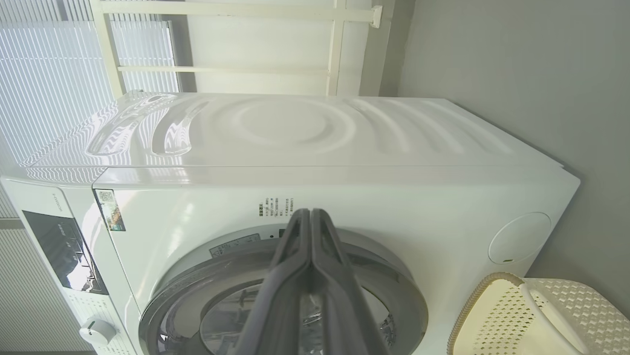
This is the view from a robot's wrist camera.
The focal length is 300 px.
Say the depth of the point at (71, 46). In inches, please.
Maybe 46.2 in.
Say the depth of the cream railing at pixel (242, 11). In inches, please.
Maybe 43.3 in.
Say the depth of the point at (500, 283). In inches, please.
Maybe 18.5 in.
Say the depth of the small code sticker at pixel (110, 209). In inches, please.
Maybe 14.1 in.
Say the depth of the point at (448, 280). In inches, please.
Maybe 20.2 in.
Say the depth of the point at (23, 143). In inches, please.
Maybe 52.0 in.
